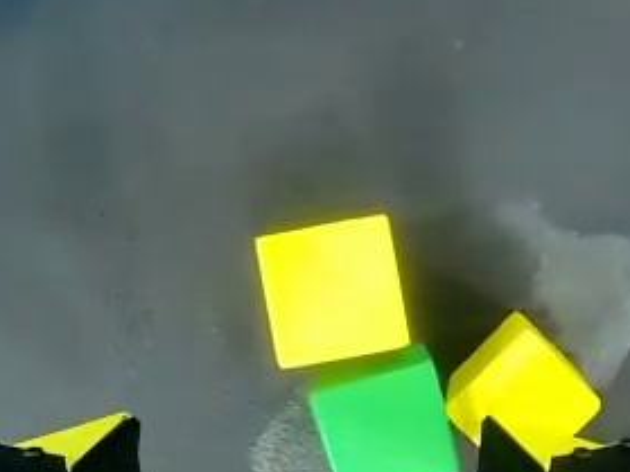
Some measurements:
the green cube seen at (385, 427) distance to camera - 3.8 inches
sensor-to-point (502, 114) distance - 5.0 inches
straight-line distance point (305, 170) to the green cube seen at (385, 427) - 2.8 inches
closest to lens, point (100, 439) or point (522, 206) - point (100, 439)
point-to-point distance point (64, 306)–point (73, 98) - 2.6 inches
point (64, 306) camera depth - 5.3 inches
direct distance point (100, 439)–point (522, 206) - 4.7 inches
